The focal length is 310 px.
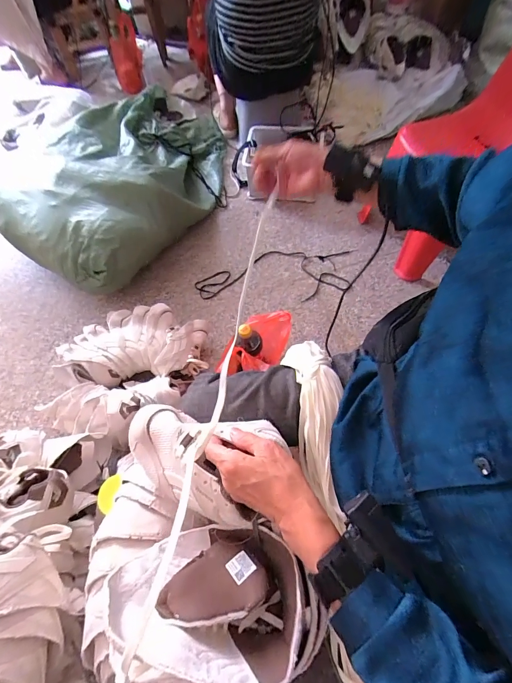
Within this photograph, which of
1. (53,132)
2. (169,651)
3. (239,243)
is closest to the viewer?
(169,651)

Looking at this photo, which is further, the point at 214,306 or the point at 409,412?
the point at 214,306

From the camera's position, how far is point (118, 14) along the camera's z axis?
5.790 feet

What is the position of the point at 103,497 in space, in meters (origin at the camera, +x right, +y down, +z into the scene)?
(-0.224, 0.228, 0.448)

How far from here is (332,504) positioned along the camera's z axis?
1.318 feet

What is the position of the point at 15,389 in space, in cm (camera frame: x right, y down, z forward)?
(-74.8, 14.8, 94.8)

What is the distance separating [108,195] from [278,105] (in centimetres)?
77.7

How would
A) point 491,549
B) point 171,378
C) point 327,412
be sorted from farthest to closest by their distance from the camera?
point 171,378, point 327,412, point 491,549

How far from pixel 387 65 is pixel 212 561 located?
2.052 m

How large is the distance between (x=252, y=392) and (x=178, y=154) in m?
1.254

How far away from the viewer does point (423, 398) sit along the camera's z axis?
0.288 m

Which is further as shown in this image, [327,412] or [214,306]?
[214,306]

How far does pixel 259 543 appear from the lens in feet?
1.204

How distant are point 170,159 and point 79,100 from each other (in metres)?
0.676

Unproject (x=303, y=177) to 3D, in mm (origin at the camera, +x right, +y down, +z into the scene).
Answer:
(70, -244, 455)

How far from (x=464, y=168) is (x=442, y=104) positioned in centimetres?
146.6

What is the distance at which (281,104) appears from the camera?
3.947 ft

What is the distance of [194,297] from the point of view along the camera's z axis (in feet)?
3.483

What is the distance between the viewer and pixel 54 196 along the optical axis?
0.917 meters

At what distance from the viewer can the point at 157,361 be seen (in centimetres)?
84.2

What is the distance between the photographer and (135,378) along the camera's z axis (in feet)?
2.938

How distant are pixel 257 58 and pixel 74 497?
140.5cm

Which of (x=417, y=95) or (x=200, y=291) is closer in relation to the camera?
(x=200, y=291)
